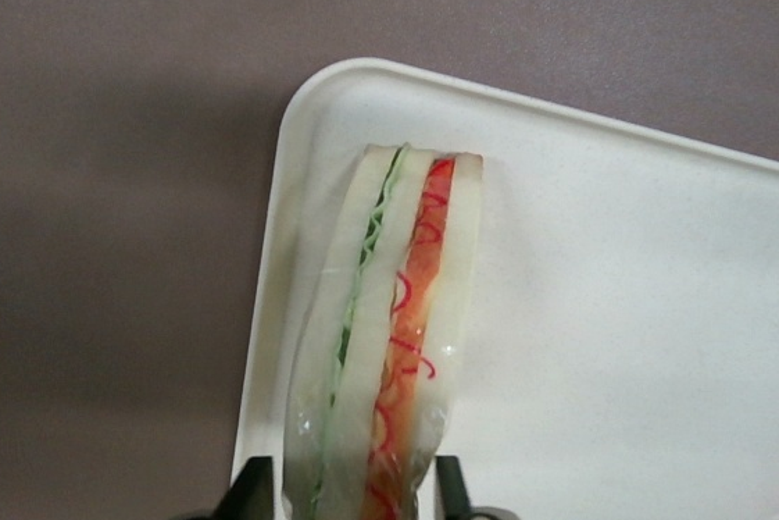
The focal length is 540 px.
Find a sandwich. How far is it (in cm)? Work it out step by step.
Position in the image: (382, 331)
Edge pixels: (296, 361), (454, 384)
Size in the image = sqrt((454 - 296)^2 + (384 - 361)^2) = 160 px
Physical size ≈ 4.7 cm
Distance = focal length * physical size / size in the image = 540 * 4.7 / 160 = 15.9 cm
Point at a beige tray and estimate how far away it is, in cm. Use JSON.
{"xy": [645, 291], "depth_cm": 23.6}
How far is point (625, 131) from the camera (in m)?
0.21
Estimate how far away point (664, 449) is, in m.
0.26
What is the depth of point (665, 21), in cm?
20.5
